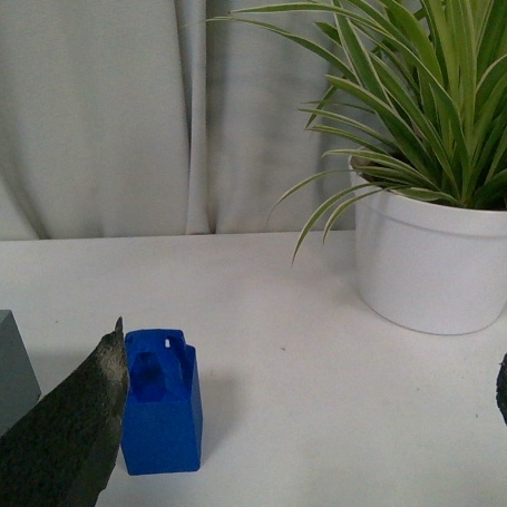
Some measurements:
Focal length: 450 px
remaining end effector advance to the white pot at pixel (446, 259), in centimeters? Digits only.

23.3

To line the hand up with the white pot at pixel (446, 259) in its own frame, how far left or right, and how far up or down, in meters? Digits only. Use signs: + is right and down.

(+0.134, +0.105)

